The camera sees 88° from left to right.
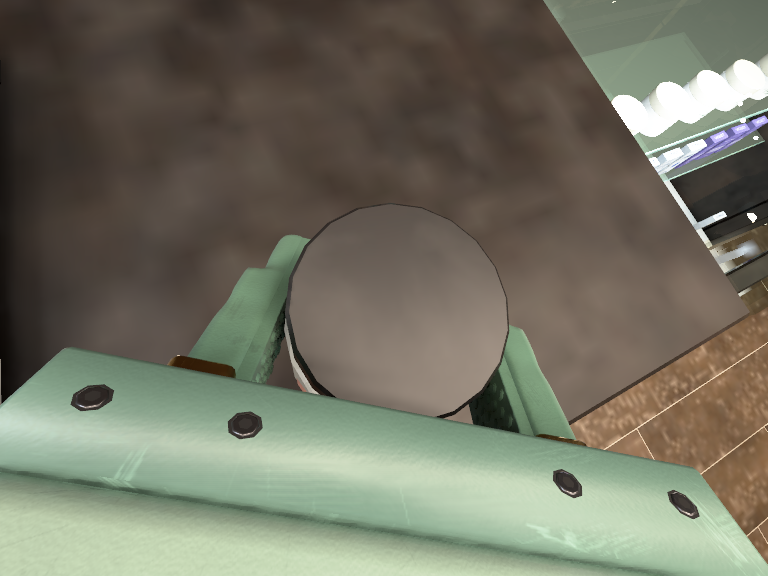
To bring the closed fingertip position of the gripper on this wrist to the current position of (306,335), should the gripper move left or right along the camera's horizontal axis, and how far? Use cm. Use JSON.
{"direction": "left", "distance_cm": 1.8}

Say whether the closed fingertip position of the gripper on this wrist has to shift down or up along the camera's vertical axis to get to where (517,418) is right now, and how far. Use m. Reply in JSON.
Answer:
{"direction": "down", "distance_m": 0.033}

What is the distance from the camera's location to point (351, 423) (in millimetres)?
62

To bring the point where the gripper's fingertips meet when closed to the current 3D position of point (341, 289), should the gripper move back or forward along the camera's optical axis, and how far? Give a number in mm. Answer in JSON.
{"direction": "back", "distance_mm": 55}

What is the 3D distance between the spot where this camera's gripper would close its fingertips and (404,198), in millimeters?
106

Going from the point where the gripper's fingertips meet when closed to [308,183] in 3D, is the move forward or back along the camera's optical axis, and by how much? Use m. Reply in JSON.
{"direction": "forward", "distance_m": 0.082}

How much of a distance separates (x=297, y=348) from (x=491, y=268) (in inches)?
2.16

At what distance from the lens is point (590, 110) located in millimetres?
298

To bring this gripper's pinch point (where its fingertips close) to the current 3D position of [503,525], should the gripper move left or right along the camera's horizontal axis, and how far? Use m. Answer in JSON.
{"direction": "right", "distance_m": 0.016}

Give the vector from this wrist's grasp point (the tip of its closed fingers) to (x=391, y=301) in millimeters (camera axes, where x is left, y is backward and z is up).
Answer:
(-2, 54, -6)

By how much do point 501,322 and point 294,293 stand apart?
53 mm

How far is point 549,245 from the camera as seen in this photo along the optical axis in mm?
255

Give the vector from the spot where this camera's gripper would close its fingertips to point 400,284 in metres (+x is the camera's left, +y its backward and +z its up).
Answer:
(-0.004, 0.052, -0.002)

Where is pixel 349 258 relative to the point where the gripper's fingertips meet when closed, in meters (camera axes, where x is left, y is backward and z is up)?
(0.009, 0.053, 0.004)

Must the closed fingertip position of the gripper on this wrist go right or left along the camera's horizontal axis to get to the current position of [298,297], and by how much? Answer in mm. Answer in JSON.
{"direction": "left", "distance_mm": 20}

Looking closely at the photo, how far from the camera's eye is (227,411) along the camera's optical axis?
58 millimetres

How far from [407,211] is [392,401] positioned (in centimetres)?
5.0

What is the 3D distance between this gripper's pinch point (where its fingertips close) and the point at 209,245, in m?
0.112

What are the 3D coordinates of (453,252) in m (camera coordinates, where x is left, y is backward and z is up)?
(-0.019, -0.106, 0.010)

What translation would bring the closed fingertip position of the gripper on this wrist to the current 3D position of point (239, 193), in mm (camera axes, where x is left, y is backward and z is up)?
(82, -72, 50)
